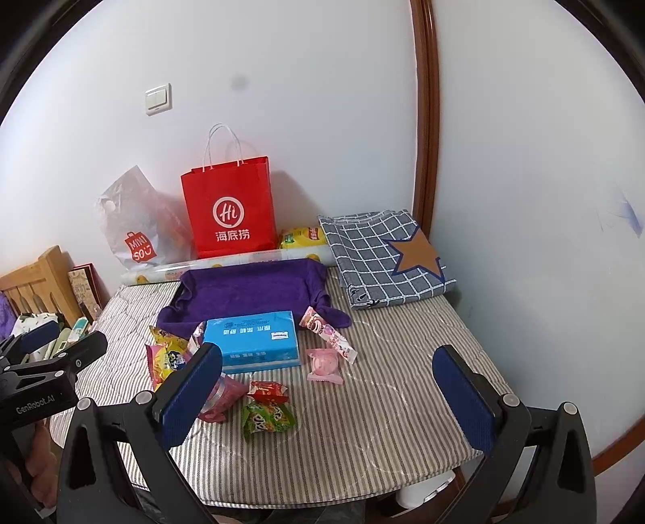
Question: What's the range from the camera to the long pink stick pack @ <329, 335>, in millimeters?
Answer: About 408 mm.

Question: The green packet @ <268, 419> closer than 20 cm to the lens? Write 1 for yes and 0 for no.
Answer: 0

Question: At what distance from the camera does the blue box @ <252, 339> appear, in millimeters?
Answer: Maybe 362 mm.

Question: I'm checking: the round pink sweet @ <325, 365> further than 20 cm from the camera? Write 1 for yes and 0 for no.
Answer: 1

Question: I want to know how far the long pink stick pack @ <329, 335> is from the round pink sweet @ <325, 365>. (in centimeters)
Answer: Looks like 5.8 cm.

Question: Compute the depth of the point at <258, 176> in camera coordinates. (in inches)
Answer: Approximately 21.3 in.

